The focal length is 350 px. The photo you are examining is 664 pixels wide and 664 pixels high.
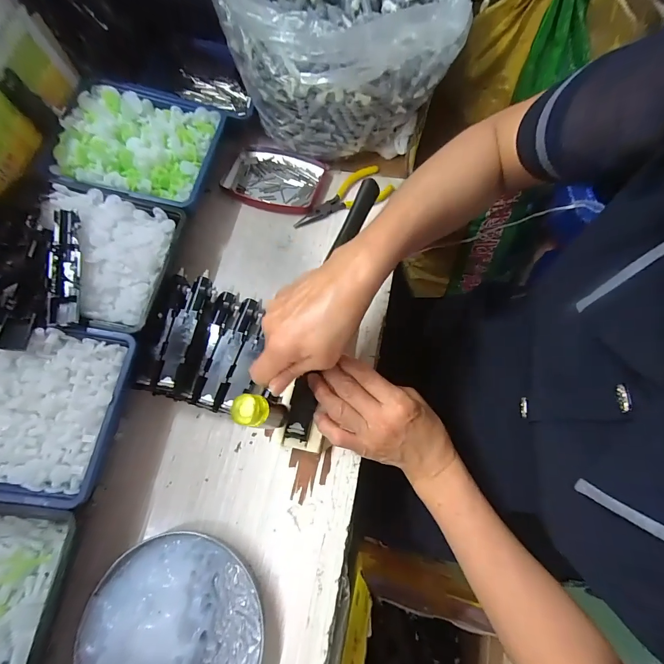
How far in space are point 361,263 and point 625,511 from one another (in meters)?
0.200

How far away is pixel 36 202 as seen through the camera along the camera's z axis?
13.47 inches

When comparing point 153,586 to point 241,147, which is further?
point 241,147

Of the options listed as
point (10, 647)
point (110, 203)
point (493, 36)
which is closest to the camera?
point (10, 647)

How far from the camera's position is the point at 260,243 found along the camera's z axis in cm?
41.2

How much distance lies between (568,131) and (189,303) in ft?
1.121

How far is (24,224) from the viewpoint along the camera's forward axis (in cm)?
32.4

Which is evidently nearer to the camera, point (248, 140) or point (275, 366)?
point (275, 366)

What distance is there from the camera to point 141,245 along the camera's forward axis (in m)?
0.350

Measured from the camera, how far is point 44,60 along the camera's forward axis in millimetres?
358

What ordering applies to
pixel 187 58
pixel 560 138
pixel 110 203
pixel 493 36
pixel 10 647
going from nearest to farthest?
1. pixel 560 138
2. pixel 10 647
3. pixel 110 203
4. pixel 493 36
5. pixel 187 58

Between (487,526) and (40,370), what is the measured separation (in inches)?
15.45

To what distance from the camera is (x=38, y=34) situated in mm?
342

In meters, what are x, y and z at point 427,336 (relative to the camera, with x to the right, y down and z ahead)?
(0.127, 0.006, 0.461)

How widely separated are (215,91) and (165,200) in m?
0.204

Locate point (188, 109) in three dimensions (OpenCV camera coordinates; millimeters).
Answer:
(-171, -265, 411)

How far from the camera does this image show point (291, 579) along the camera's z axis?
0.295 meters

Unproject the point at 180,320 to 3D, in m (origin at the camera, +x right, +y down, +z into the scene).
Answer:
(-0.149, -0.012, 0.340)

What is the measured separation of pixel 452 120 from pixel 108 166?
0.419 metres

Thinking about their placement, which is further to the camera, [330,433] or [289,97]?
[289,97]

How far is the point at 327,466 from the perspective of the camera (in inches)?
12.81

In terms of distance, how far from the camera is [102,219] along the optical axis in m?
0.349

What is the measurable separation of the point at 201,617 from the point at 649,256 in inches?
15.63
